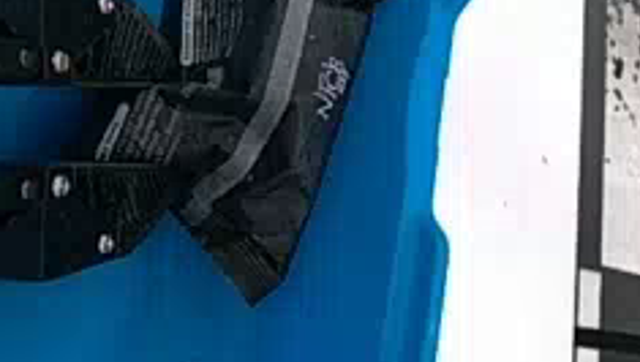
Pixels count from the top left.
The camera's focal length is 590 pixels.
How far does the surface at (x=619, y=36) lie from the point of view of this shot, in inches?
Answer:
Around 69.6 in.
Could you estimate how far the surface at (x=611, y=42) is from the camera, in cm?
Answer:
Roughly 174.0 cm.
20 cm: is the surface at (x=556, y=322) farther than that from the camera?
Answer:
yes
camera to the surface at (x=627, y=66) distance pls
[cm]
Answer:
177.6 cm from the camera.
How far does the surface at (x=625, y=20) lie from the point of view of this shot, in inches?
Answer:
Depth: 70.5 in.
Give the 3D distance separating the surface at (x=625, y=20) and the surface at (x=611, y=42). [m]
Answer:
Best guess: 0.126 m.
